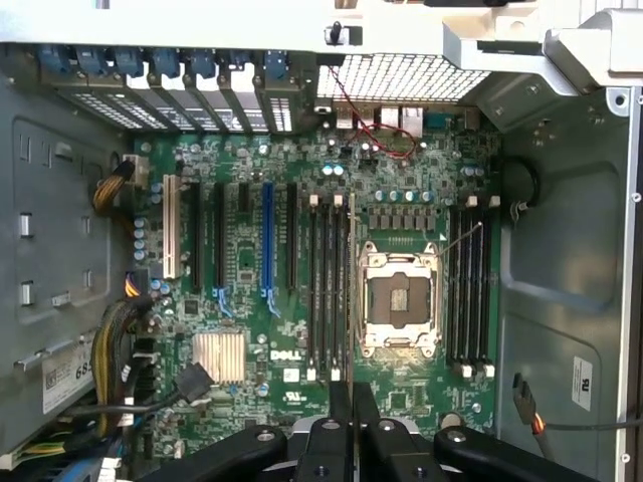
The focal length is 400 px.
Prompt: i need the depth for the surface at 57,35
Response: about 0.187m

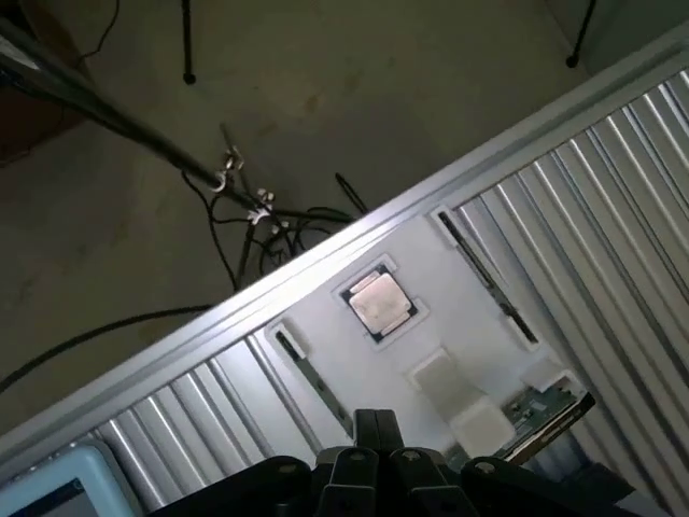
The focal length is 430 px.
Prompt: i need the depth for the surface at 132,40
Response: about 1.248m

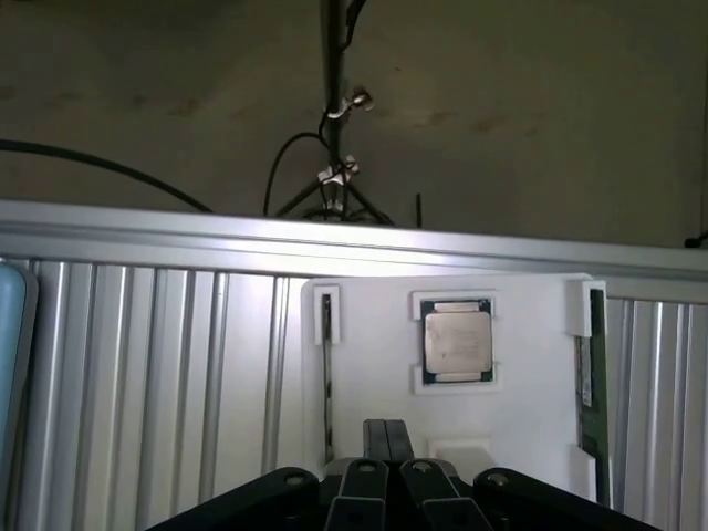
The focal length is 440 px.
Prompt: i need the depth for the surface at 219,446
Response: about 0.285m

